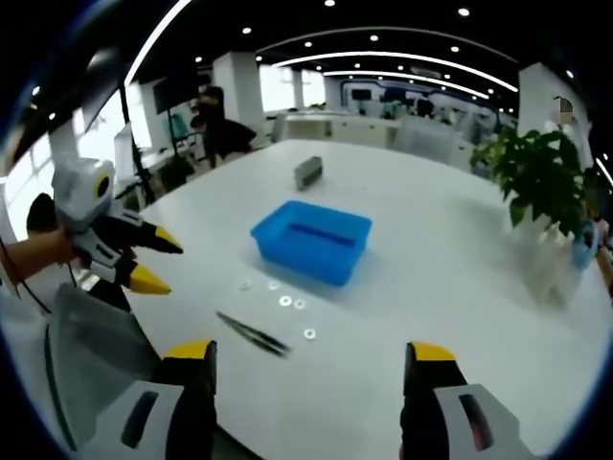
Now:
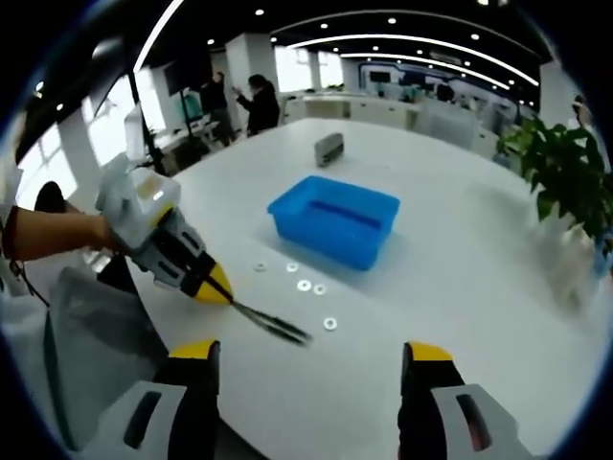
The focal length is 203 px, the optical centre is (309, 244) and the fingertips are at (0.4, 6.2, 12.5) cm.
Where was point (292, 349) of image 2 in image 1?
[275, 359]
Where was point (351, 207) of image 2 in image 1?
[327, 229]
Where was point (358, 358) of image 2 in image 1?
[337, 364]
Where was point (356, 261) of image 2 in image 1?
[333, 277]
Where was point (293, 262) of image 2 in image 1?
[275, 280]
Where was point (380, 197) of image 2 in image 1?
[354, 219]
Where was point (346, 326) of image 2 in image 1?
[325, 336]
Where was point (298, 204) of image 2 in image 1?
[279, 227]
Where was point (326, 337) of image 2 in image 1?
[306, 346]
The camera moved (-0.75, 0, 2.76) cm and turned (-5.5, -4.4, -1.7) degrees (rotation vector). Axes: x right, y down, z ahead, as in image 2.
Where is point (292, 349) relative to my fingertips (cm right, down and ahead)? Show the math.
In image 1: (275, 359)
Lens distortion: too large to triangulate
Depth by eye ≈ 19.7 cm
Right of the camera ≈ -1.8 cm
Down from the camera ≈ 11.3 cm
From the fingertips = (right, down, depth) - fingertips = (-1.8, 11.3, 19.7) - (0.4, 6.2, 12.5) = (-2.2, 5.1, 7.2) cm
Between the fingers? no
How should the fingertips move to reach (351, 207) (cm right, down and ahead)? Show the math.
In image 1: (327, 229)
Lens distortion: small
With the camera's turn undone = (327, 229) rotated by (5.5, 4.4, 1.7) degrees = (344, 210)
Parallax in x = 344 - 351 = -7 px, too small to triangulate
Depth by eye ≈ 34.1 cm
Right of the camera ≈ 7.2 cm
Down from the camera ≈ -6.3 cm
From the fingertips = (right, down, depth) - fingertips = (7.2, -6.3, 34.1) - (0.4, 6.2, 12.5) = (6.8, -12.5, 21.6) cm
Between the fingers? no
